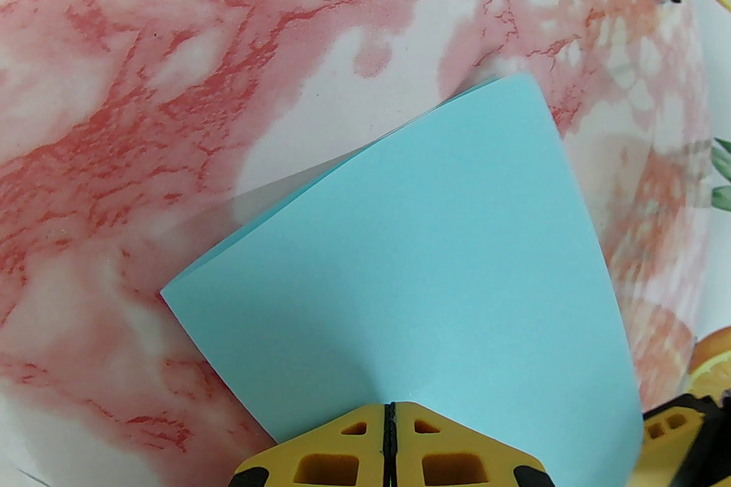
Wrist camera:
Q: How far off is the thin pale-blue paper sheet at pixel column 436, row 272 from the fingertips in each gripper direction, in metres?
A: Right by 0.018 m / up by 0.026 m / forward by 0.018 m
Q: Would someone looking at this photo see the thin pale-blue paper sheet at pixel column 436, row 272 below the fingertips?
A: No
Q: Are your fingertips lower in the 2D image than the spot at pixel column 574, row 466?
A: No
